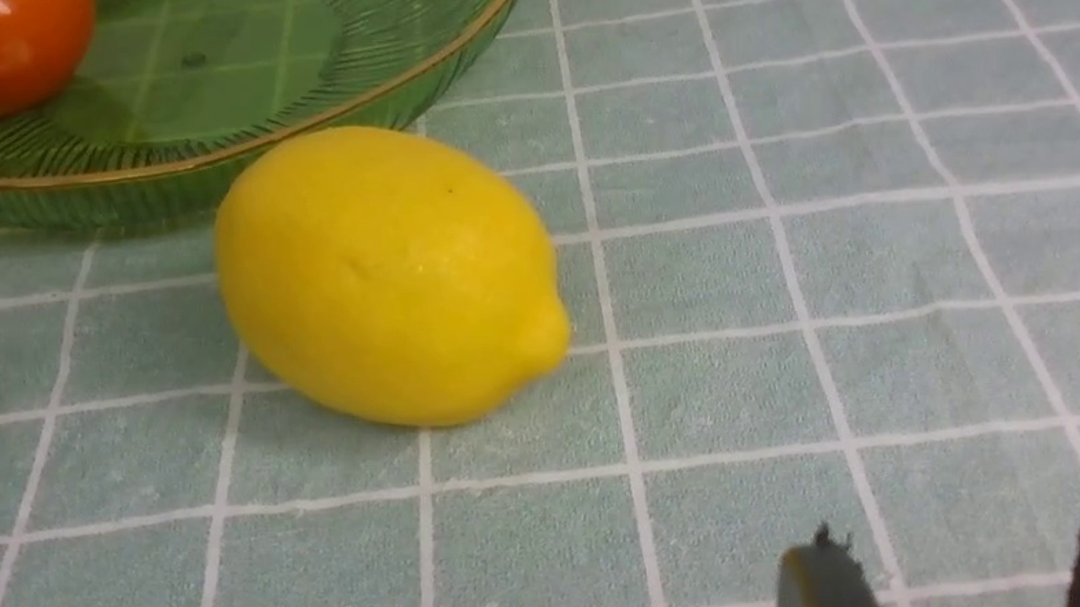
Q: How wide do my fingers need to spread to hold the lemon in centimeters? Tell me briefly.
A: Around 7.7 cm across.
Q: Looking at this photo, what's the depth of the lemon in centimeters? Tell me briefly.
A: Roughly 26.2 cm.
